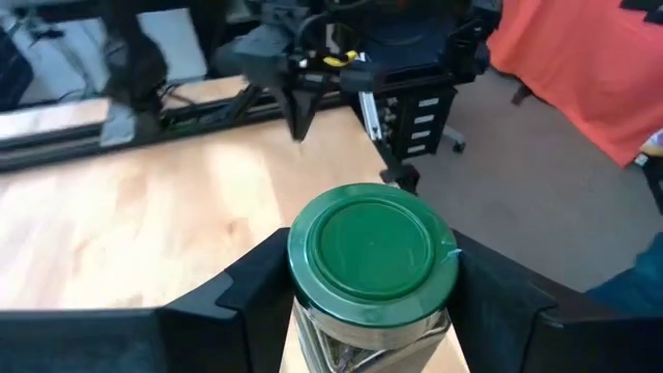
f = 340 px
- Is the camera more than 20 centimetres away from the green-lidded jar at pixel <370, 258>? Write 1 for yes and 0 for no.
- 0
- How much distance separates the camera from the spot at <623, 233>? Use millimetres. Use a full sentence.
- In this image, the depth of the spot at <623, 233> is roughly 1428 millimetres.
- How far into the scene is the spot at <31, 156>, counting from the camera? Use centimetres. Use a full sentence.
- Along the camera's viewing axis, the spot at <31, 156> is 55.6 centimetres out.
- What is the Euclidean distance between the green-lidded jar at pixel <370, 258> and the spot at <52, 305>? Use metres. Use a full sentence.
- distance from the green-lidded jar at pixel <370, 258> to the spot at <52, 305> is roughly 0.486 metres
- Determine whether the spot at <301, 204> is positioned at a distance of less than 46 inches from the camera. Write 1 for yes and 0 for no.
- 1
